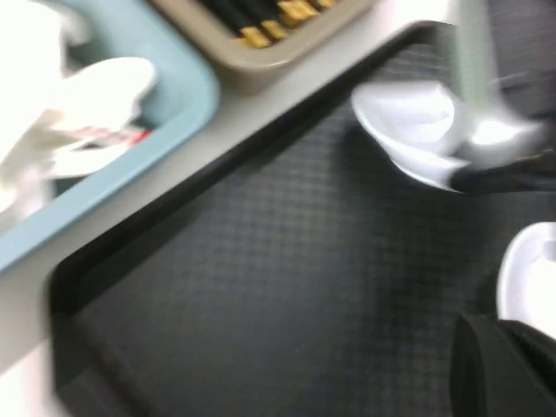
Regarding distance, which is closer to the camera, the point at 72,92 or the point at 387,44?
the point at 72,92

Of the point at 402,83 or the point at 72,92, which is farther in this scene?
the point at 402,83

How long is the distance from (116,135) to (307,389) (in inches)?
7.71

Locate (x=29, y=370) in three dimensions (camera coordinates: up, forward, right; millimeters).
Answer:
(-97, 317, -147)

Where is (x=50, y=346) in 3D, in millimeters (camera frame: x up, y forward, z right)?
(-80, 308, -131)

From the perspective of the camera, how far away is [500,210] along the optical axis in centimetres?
39.4

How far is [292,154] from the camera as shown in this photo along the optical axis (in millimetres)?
387

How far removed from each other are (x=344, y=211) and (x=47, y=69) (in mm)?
208

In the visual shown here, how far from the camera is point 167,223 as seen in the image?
0.356 metres

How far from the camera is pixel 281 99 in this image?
40.5 centimetres

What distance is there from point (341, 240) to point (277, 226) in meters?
0.046

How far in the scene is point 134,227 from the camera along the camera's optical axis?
1.135 feet

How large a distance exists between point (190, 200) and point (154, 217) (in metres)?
0.028

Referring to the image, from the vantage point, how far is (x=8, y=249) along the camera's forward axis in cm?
25.4

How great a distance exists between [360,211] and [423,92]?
9.8cm

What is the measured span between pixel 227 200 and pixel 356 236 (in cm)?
9.5

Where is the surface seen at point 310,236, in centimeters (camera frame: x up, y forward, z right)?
(-1.9, 36.7, 2.3)

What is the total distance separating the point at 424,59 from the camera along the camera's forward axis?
17.01 inches

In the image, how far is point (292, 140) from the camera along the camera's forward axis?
1.284 ft

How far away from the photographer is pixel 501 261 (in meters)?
0.379
